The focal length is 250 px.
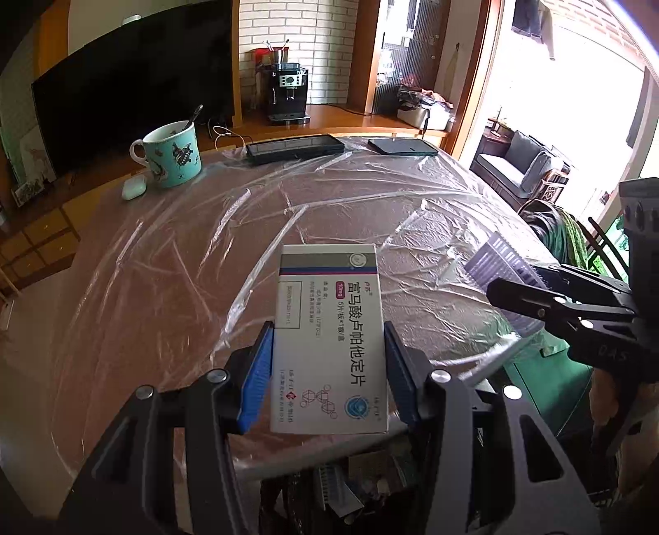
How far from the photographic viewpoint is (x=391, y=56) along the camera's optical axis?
4.053 feet

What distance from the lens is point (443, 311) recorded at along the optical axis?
21.7 centimetres

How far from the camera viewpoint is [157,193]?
301mm

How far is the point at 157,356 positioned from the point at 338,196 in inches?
10.62

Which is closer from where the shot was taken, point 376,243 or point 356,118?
point 376,243

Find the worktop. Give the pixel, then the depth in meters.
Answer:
(165,264), 0.223 meters

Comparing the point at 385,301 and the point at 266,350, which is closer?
the point at 266,350

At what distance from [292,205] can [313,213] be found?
0.096 feet

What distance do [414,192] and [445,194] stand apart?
0.06m

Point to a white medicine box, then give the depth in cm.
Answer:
[332,342], 10.6 cm

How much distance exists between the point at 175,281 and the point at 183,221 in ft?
0.30

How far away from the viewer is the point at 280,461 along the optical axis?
11.9 centimetres

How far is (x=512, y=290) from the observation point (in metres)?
0.12

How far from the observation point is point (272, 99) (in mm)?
1093

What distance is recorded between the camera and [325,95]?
153.3 cm

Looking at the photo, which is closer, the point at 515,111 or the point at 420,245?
the point at 420,245

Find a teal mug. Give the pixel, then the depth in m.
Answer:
(173,154), 0.276 m

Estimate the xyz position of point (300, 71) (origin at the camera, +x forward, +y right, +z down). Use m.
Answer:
(1.033, -0.145, -1.043)

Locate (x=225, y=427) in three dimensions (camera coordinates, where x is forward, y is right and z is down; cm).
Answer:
(6.1, -3.1, 4.8)

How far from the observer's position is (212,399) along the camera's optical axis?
0.06m
